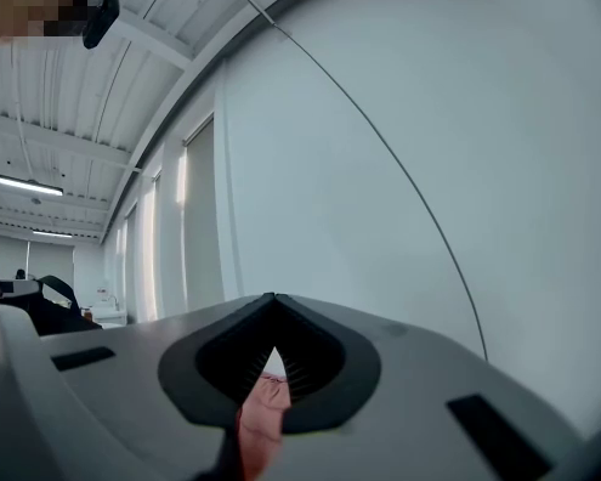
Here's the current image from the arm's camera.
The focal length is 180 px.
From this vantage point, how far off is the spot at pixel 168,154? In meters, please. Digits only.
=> 1.36
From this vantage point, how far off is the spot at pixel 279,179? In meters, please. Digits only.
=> 0.66
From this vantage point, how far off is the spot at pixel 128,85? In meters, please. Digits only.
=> 0.87
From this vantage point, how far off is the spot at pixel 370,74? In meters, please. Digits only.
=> 0.46
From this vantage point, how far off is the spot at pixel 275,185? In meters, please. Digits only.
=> 0.67
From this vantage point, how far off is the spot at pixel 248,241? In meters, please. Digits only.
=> 0.74
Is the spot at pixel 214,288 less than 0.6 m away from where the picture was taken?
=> No.
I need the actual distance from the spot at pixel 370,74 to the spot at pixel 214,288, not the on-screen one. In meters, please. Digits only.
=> 1.36
